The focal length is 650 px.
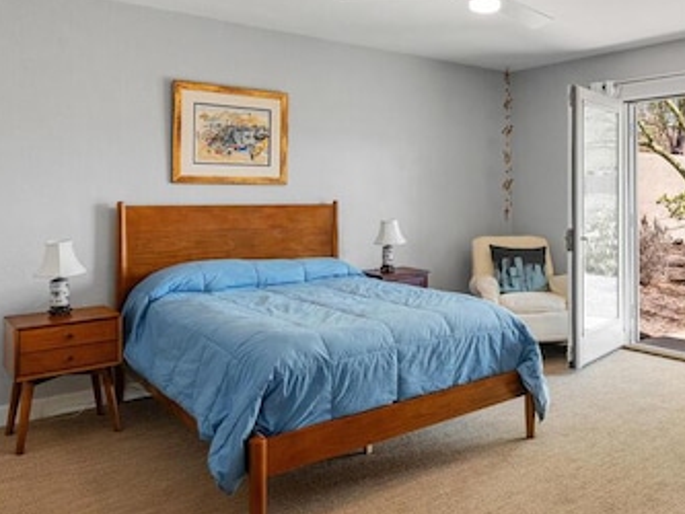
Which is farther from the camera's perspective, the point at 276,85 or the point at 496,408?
the point at 276,85

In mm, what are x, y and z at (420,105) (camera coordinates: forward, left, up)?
(5704, -712, 1345)

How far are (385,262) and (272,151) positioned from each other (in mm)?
1231

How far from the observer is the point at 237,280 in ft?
14.4

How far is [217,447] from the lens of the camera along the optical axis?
2693mm

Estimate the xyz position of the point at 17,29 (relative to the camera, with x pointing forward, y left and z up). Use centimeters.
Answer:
(416, 183, 132)

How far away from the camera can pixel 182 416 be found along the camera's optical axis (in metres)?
3.32

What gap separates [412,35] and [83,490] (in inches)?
143

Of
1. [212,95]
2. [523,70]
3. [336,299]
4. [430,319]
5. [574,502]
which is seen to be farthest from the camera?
[523,70]

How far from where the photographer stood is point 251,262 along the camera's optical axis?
179 inches

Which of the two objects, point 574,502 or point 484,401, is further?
point 484,401

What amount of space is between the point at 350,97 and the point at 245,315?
8.43 feet

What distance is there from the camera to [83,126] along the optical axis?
14.3ft

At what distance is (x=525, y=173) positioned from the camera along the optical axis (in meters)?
6.08

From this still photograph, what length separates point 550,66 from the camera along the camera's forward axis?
5.78 m

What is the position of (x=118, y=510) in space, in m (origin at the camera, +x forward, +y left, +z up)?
(3.01, 0.92, -1.08)

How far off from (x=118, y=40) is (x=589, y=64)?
12.1 ft

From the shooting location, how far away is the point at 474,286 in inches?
214

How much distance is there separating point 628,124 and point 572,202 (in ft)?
4.00

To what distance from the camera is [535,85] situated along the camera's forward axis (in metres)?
5.93

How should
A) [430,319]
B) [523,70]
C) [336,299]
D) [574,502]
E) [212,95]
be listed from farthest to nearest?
1. [523,70]
2. [212,95]
3. [336,299]
4. [430,319]
5. [574,502]

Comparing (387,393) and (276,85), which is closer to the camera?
(387,393)

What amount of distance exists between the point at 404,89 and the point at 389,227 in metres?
1.28
